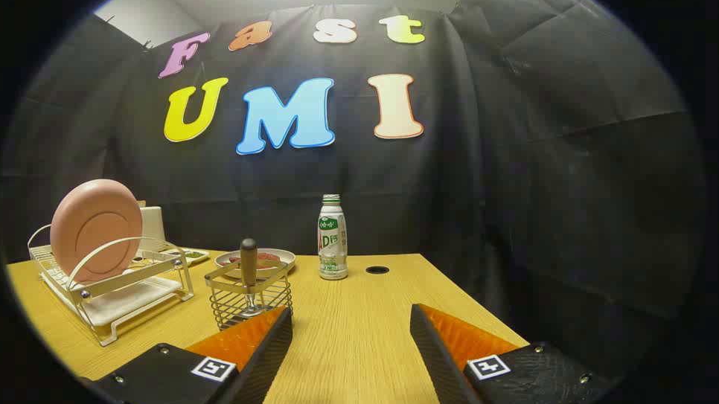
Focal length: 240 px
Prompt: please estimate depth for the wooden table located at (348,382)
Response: 0.156 metres, roughly.

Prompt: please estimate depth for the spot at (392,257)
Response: 0.718 metres, roughly.

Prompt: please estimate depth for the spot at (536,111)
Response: 0.511 metres, roughly.

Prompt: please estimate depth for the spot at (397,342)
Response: 0.228 metres, roughly.

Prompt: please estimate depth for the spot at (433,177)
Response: 0.768 metres, roughly.

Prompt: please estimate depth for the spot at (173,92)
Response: 0.747 metres, roughly.

